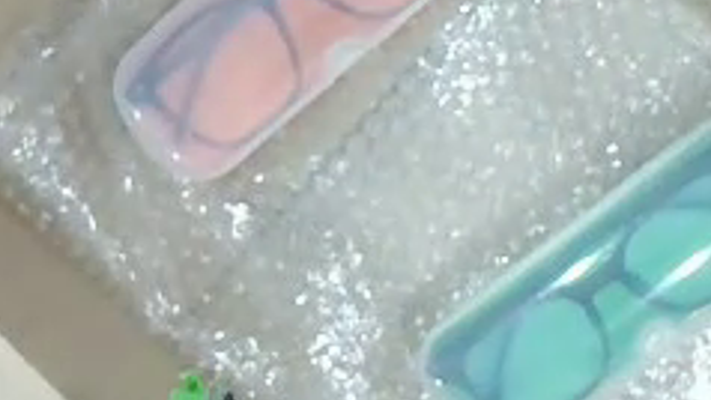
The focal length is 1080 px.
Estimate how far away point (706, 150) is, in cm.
37.9
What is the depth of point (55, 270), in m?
0.392
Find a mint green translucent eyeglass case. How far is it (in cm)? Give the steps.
Location: (613, 285)
Edge pixels: (580, 224), (656, 328)
Apparent size = sqrt((656 - 580)^2 + (328 - 224)^2) = 129 px
Real size: about 4.7 cm
Distance = focal length * real size / apparent size = 1080 * 4.7 / 129 = 39.3 cm
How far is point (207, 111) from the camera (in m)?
0.424
